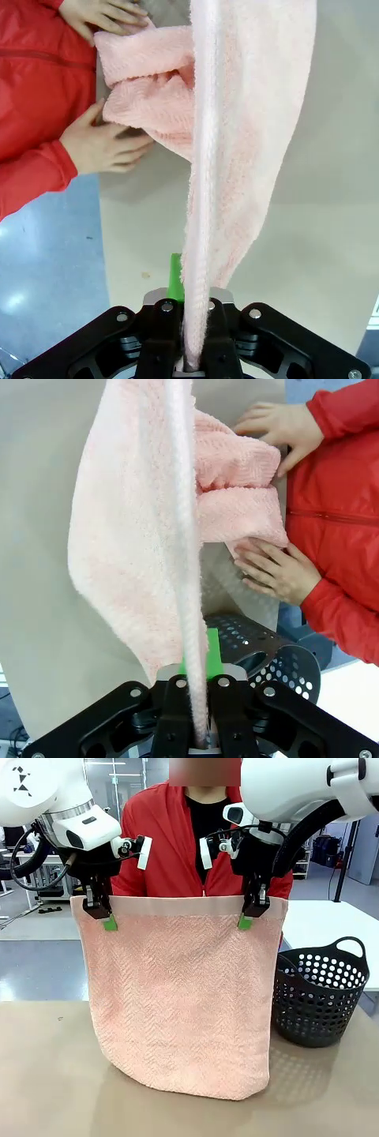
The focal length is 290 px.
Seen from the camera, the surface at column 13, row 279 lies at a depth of 207 cm.
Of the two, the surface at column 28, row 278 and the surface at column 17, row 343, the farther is the surface at column 17, row 343.
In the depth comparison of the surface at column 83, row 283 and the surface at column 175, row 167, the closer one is the surface at column 175, row 167.
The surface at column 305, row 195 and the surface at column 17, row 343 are 320 cm apart.
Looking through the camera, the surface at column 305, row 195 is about 47 cm away.
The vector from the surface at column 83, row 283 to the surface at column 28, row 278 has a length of 60 cm.
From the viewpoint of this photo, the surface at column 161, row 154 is 53 cm away.
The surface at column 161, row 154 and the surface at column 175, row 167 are 4 cm apart.
